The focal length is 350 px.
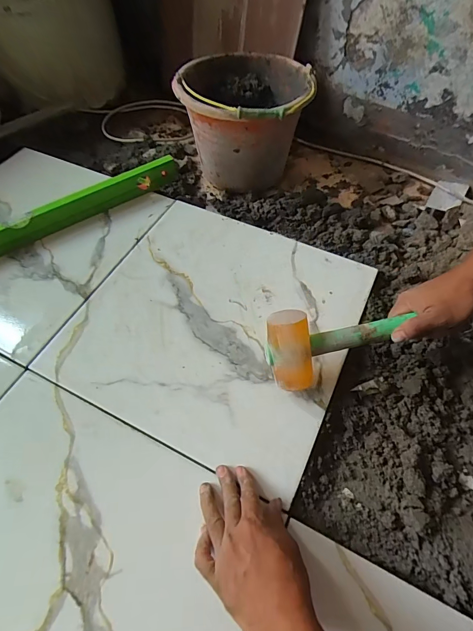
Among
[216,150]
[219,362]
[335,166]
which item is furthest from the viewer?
[335,166]

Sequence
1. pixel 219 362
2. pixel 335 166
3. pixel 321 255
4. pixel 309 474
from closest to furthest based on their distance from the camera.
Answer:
pixel 309 474 < pixel 219 362 < pixel 321 255 < pixel 335 166

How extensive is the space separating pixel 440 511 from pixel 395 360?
20.2 centimetres

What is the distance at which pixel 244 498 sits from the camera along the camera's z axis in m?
0.38

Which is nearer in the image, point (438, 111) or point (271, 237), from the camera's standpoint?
point (271, 237)

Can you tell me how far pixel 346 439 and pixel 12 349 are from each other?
49.1 cm

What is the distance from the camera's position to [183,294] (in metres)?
0.56

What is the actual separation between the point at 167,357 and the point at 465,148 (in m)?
0.73

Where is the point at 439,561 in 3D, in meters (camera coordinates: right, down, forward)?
(0.223, 0.269, 0.384)

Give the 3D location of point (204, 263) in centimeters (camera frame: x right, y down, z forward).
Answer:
(-5.4, -8.8, 59.4)

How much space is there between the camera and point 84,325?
535mm

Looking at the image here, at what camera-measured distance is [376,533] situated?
40.4 centimetres

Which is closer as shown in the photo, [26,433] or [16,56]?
[26,433]

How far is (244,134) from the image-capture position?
0.64 m

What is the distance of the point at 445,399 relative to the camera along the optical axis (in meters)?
0.48

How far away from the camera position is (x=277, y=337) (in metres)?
0.41

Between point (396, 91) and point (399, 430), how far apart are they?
2.197 feet

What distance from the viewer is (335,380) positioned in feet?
1.59

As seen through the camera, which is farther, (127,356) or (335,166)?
(335,166)

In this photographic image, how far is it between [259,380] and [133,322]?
211 mm

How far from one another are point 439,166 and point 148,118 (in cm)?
74.1

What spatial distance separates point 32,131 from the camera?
85.4 cm

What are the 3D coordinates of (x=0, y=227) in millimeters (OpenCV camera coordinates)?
(-396, -148, 588)
